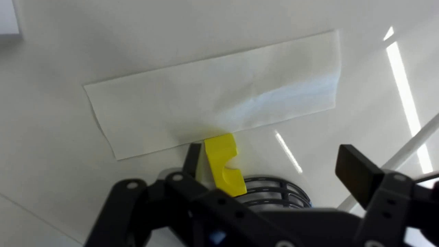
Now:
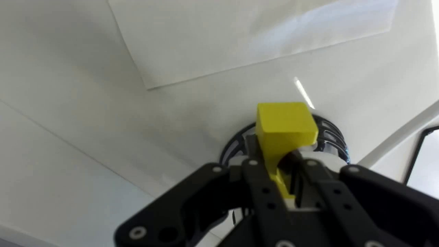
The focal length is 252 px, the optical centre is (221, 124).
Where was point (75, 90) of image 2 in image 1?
[46, 163]
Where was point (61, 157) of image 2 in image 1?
[24, 230]
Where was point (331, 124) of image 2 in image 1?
[297, 188]
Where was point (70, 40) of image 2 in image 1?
[45, 119]
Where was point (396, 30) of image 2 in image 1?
[341, 107]
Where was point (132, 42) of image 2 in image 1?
[104, 120]
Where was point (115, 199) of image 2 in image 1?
out of view
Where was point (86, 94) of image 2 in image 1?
[57, 167]
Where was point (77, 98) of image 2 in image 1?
[48, 171]
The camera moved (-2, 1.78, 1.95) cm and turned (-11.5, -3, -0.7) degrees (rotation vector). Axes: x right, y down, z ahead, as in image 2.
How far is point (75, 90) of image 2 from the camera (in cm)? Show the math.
Same point in image 1: (46, 163)
Lens distortion: small
Without the rotation = (46, 163) rotated by (11.5, 3, 0.7) degrees = (66, 110)
Shift in y = 110 - 90 = 20 px
Pixels from centre = 110 - 124 = -14 px
Depth = (focal length * move down - pixels from centre * move ahead) / shift = (252 * 1.78 - (-14) * 1.95) / 20 = (448.56 - (-27.3)) / 20 = 475.86 / 20 = 23.8 cm
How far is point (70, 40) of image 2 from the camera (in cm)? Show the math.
Same point in image 1: (45, 119)
Lens distortion: small
Without the rotation = (45, 119) rotated by (11.5, 3, 0.7) degrees = (60, 66)
Shift in y = 66 - 40 = 26 px
Pixels from centre = 66 - 124 = -58 px
Depth = (focal length * move down - pixels from centre * move ahead) / shift = (252 * 1.78 - (-58) * 1.95) / 26 = (448.56 - (-113.1)) / 26 = 561.66 / 26 = 21.6 cm
